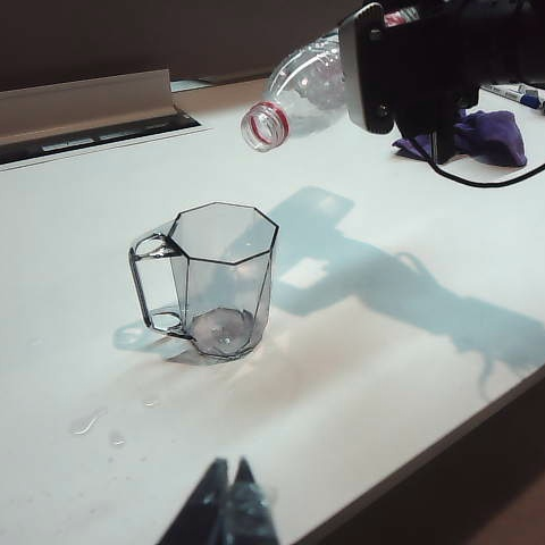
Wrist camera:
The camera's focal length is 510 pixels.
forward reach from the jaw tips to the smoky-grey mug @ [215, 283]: 242 mm
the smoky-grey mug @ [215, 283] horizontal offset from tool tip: left 39 mm
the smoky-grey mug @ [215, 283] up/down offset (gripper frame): down 98 mm
